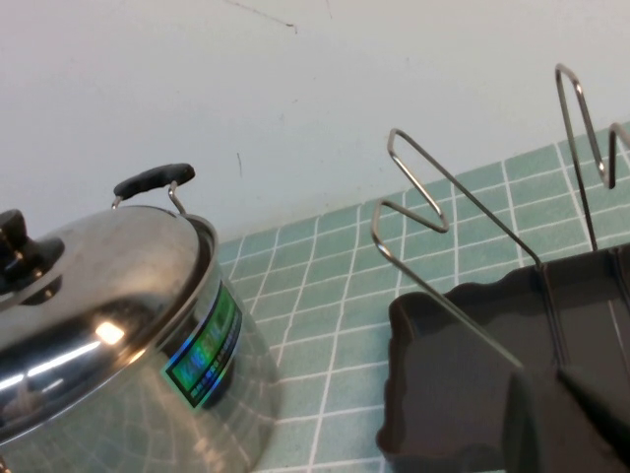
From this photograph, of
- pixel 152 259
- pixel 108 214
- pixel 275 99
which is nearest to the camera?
pixel 152 259

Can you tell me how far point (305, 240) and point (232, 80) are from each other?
7.13 inches

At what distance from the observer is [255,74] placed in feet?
1.939

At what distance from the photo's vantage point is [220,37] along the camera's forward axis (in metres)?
0.573

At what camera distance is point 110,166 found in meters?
0.681

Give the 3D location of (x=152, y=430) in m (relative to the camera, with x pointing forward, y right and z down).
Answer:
(0.338, -0.090, 0.101)

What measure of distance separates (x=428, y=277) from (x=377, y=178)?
16.9 cm

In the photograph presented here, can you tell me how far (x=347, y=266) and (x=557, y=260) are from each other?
198 millimetres

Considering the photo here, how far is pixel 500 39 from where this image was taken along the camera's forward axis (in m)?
0.539

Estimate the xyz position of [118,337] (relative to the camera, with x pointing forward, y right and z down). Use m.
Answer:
(0.316, -0.102, 0.046)

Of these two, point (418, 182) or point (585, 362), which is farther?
point (418, 182)

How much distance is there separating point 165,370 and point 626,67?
47.6 centimetres

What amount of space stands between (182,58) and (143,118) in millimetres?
85

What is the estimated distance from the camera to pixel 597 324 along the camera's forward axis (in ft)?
1.293

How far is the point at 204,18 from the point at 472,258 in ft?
1.088

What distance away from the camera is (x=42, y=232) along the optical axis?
29.78 inches

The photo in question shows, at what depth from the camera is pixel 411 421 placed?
0.388m

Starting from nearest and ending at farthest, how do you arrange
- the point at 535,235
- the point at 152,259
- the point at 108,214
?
the point at 152,259 < the point at 108,214 < the point at 535,235

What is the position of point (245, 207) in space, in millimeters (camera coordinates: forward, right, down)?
(691, -78, -49)

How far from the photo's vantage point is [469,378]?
15.68 inches

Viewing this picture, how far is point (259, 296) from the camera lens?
0.592m

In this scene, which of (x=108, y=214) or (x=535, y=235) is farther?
(x=535, y=235)
